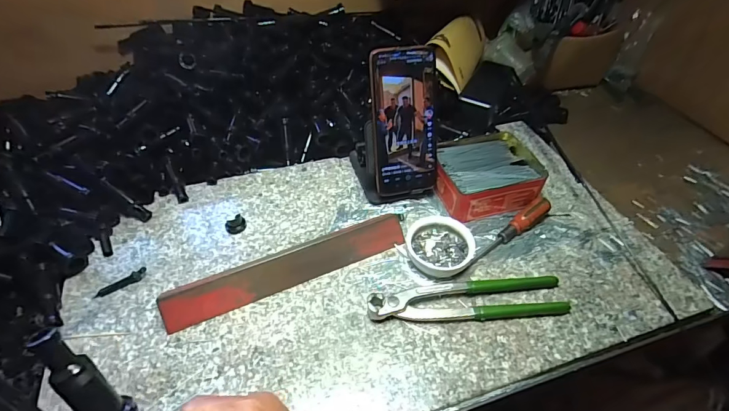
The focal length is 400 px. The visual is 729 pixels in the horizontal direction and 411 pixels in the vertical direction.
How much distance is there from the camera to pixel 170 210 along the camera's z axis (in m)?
0.50

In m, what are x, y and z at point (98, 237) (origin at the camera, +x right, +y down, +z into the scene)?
(-0.305, 0.036, 0.456)

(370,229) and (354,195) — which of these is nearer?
(370,229)

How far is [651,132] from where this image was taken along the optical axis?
2.257ft

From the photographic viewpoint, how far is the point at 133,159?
0.50m

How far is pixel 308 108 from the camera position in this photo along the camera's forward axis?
1.932 ft

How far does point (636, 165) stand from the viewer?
0.64m

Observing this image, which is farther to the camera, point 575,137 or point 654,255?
point 575,137

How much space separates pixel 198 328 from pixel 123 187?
0.22m

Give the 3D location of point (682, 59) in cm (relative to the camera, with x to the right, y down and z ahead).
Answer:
(57.6, -26.5, 72.0)

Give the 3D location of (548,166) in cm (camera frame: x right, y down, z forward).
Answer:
(26.6, -5.6, 57.4)

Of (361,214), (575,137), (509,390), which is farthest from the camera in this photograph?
(575,137)

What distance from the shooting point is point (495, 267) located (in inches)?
17.44

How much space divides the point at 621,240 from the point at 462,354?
0.26 m

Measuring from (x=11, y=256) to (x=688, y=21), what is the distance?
3.440 feet

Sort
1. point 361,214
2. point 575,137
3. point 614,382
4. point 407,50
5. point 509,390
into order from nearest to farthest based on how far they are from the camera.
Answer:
point 509,390
point 407,50
point 361,214
point 575,137
point 614,382

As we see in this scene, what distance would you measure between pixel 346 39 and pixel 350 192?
27.1 cm

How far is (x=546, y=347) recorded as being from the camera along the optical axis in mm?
378

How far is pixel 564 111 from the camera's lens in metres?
0.69

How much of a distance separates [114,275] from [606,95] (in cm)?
86.4

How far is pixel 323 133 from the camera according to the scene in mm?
561

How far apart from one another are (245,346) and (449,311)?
0.659 ft

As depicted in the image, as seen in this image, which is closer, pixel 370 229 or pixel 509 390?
pixel 509 390
